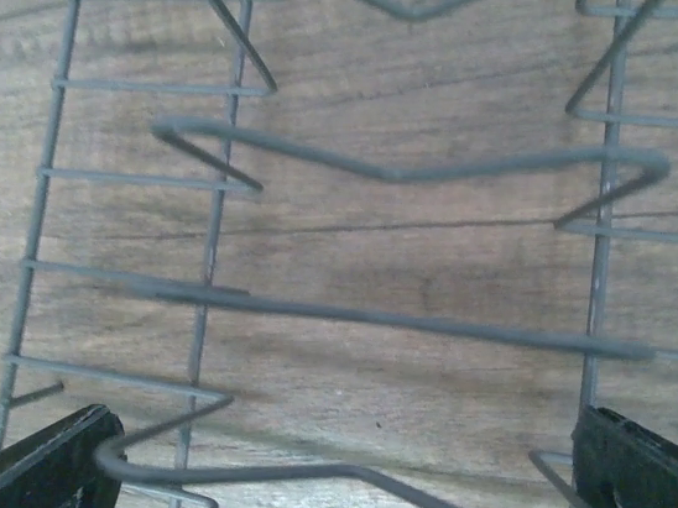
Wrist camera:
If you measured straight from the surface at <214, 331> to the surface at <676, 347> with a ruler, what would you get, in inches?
5.7 in

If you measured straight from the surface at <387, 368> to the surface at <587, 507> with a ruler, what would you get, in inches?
2.9 in

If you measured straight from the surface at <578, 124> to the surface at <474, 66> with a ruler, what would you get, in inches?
1.5 in

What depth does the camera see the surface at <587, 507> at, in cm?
8.7 cm

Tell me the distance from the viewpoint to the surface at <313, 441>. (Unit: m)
0.156 m

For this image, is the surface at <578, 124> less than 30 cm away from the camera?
yep

